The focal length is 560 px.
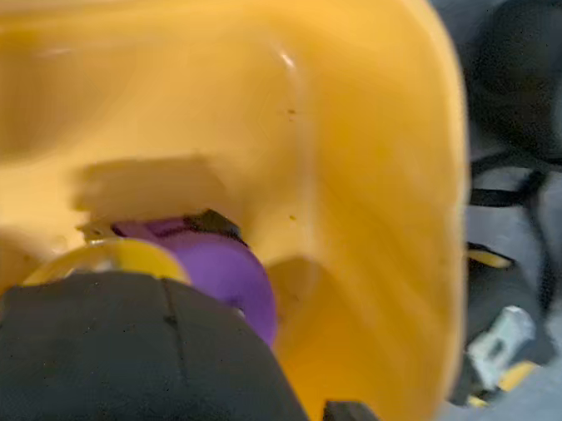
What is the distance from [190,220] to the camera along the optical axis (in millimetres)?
218

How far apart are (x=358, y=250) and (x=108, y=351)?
18.6cm

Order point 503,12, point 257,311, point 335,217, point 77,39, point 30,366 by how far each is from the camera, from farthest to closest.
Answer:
1. point 503,12
2. point 335,217
3. point 257,311
4. point 77,39
5. point 30,366

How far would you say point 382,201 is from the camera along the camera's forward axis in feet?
0.752

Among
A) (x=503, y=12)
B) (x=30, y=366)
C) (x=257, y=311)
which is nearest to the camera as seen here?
(x=30, y=366)

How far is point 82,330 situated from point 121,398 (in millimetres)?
11

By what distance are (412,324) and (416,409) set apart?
0.093 feet

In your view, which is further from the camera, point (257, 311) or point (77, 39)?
point (257, 311)

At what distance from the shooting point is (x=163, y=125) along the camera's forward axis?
206 millimetres

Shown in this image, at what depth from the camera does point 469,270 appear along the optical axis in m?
0.290

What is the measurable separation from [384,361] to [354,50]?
0.363 feet

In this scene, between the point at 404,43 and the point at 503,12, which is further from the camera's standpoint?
the point at 503,12

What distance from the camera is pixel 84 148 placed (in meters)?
0.189

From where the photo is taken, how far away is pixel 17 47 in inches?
6.59

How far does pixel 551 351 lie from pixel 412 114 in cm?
15.7

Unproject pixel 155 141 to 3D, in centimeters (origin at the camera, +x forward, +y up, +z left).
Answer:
(20.5, 2.4, 4.7)

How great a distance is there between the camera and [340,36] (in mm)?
210

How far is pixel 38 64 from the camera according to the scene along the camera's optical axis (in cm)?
17.3

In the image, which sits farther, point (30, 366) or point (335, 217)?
point (335, 217)

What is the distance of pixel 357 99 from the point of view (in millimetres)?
222

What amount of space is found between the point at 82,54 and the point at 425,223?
131mm

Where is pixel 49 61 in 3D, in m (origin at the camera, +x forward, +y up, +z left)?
(0.175, 0.047, 0.078)

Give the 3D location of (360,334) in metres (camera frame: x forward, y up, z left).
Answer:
(0.248, -0.044, -0.027)
